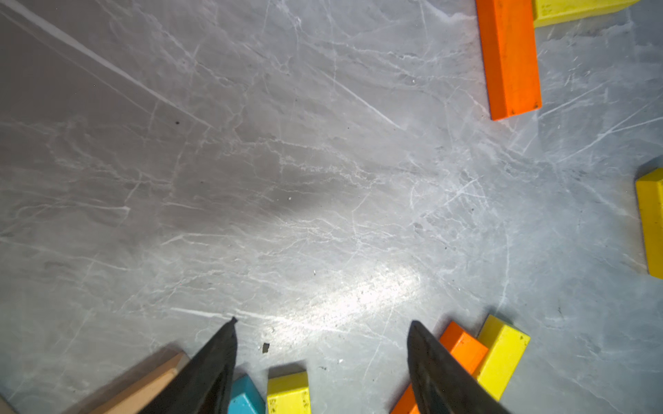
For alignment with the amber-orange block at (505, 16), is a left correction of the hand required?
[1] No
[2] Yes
[1] No

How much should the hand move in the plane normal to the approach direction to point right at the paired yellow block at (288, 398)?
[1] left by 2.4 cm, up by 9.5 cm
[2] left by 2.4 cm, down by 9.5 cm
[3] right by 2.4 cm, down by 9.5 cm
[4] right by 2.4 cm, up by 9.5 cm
[2] left by 2.4 cm, down by 9.5 cm

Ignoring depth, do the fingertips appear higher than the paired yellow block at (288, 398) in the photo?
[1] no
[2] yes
[2] yes

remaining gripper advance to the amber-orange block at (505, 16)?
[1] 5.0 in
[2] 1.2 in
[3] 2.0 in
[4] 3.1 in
[1] 5.0 in

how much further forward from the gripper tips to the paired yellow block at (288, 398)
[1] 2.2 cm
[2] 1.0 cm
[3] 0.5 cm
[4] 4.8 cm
[1] 2.2 cm

